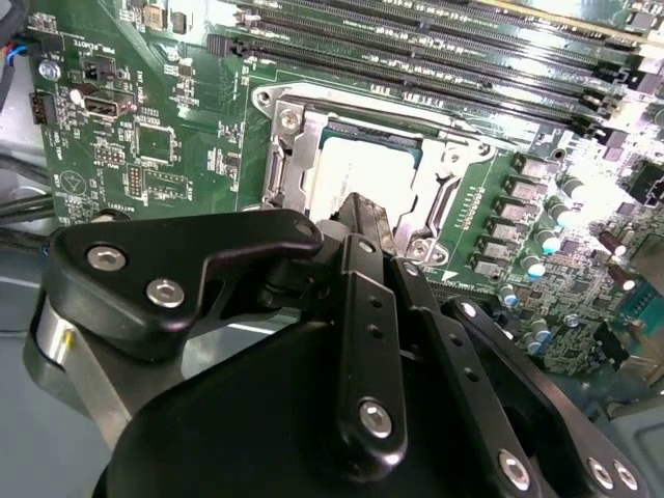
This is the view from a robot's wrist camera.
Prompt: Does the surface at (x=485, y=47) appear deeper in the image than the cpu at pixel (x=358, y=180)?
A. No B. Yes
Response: A

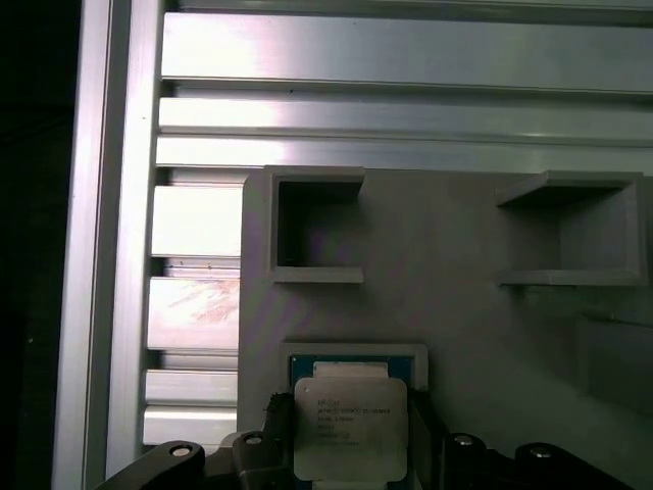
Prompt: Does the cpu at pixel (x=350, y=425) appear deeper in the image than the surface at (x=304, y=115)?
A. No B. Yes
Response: A

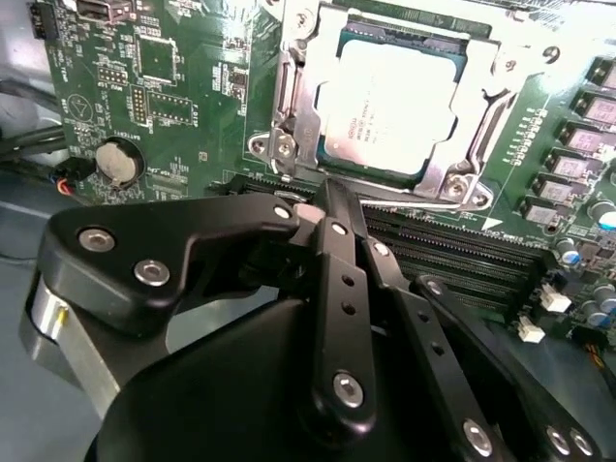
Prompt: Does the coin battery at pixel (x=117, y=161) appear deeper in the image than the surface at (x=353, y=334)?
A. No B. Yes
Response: B

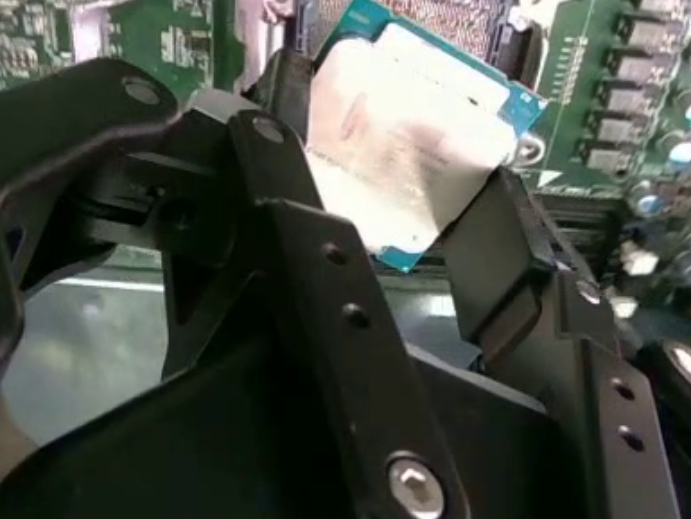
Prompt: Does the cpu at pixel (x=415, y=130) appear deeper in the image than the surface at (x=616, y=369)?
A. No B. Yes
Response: B

